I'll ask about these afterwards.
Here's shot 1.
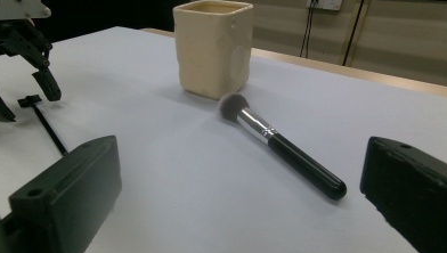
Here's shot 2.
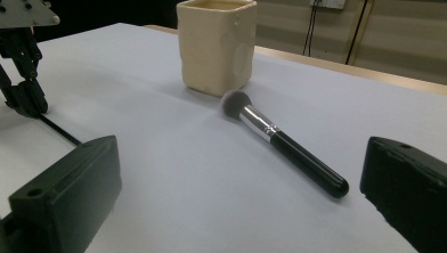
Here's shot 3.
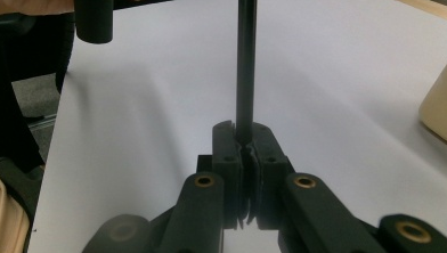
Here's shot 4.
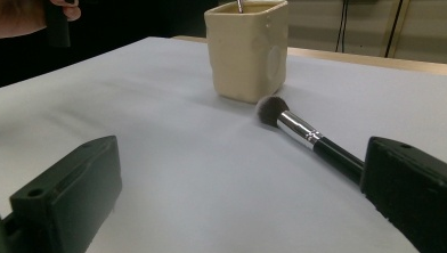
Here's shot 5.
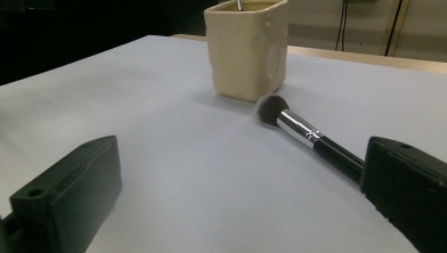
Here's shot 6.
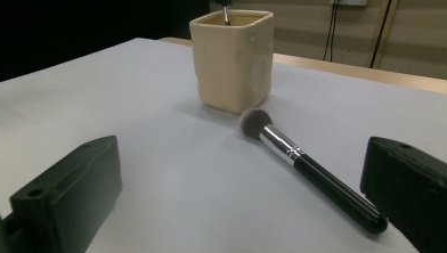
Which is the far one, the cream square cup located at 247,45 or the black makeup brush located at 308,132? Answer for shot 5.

cream square cup

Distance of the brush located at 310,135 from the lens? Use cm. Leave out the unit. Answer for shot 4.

23

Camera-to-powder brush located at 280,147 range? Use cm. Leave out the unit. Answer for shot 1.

23

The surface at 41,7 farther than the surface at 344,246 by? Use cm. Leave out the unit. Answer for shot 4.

15

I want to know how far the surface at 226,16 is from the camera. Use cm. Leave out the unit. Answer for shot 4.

27

